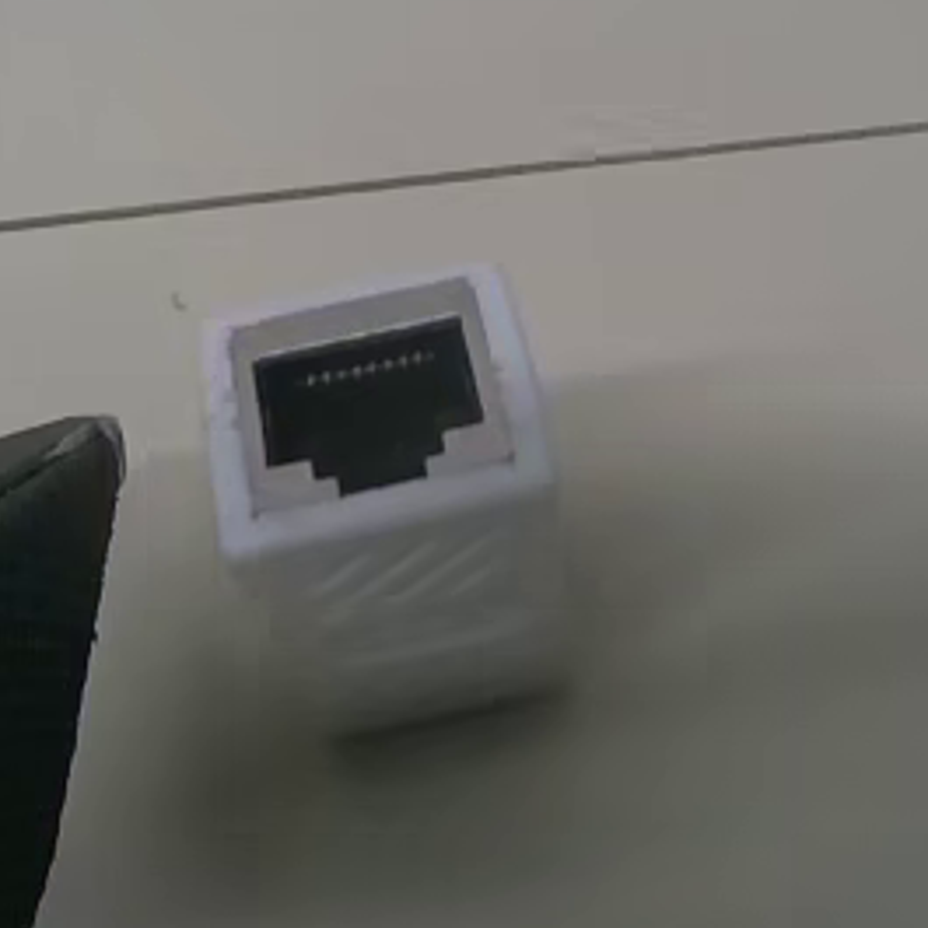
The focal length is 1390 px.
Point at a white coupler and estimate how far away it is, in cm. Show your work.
Location: (386, 492)
Edges: (218, 540), (554, 472)
Span in the image = √((554 − 218)² + (540 − 472)²) = 343 px
True span ≈ 2.1 cm
Depth = focal length × true span / span in the image = 1390 × 2.1 / 343 = 8.5 cm
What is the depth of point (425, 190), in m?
0.135
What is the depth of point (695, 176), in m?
0.134
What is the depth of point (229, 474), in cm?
8.8
